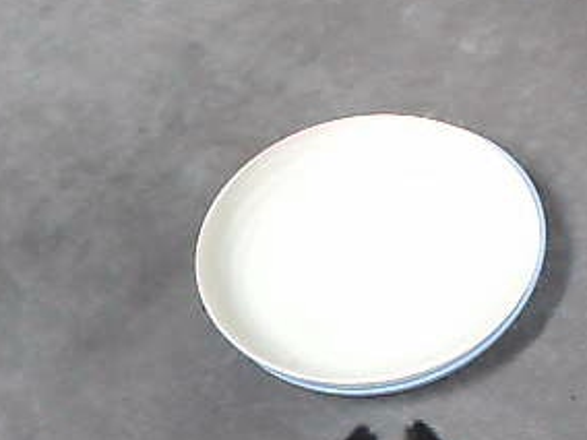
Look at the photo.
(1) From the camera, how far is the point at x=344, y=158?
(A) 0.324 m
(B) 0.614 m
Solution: (B) 0.614 m
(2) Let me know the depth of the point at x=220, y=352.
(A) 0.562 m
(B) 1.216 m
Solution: (A) 0.562 m
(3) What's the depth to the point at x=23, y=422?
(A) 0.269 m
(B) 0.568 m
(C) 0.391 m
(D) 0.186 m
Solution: (B) 0.568 m
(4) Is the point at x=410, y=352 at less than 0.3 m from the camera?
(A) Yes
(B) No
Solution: (B) No
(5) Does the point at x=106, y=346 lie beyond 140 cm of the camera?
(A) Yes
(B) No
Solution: (B) No
